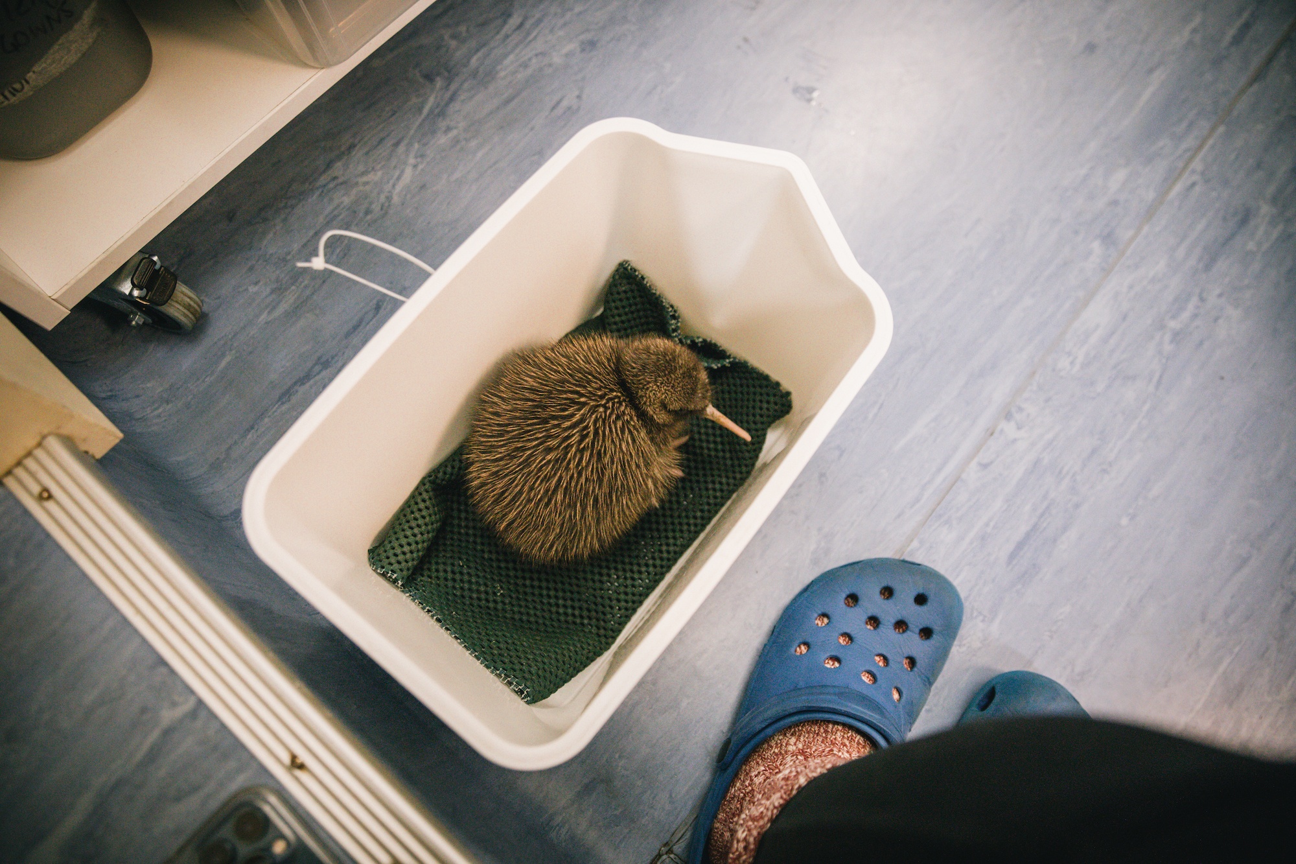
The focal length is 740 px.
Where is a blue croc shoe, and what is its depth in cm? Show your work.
Position in the image: (844, 662)
Edge pixels: (688, 851), (942, 576)
Apparent size = √((942 - 688)² + (851 - 576)²) = 374 px
Real size ≈ 24.3 cm
Distance from the camera = focal length · real size / apparent size = 740 · 24.3 / 374 = 48.1 cm
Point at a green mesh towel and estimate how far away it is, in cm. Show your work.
Position in the image: (606, 584)
Edge pixels: (451, 634), (750, 366)
Apparent size = √((750 - 451)² + (634 - 366)²) = 402 px
Real size ≈ 23.7 cm
Distance from the camera = focal length · real size / apparent size = 740 · 23.7 / 402 = 43.6 cm
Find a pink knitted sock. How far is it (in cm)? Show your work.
Position in the image: (776, 782)
Edge pixels: (706, 851), (838, 723)
Apparent size = √((838 - 706)² + (851 - 723)²) = 184 px
Real size ≈ 10.7 cm
Distance from the camera = focal length · real size / apparent size = 740 · 10.7 / 184 = 43.0 cm
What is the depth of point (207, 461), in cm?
46.3
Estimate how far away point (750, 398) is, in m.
0.46
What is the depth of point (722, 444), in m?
0.46
